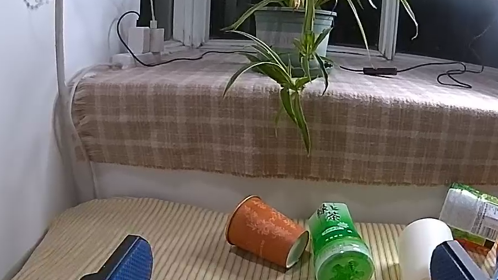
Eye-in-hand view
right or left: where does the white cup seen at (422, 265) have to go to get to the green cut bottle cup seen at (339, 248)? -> Left.
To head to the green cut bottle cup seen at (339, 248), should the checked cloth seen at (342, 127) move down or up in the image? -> Down.
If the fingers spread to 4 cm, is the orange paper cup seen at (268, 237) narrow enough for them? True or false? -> False.
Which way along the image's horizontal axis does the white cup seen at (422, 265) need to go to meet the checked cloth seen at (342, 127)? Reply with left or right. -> Left.
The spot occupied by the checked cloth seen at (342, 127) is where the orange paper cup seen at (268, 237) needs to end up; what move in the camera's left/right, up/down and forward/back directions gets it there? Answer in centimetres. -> Right by 10.0 cm; up by 13.3 cm; forward by 8.9 cm.
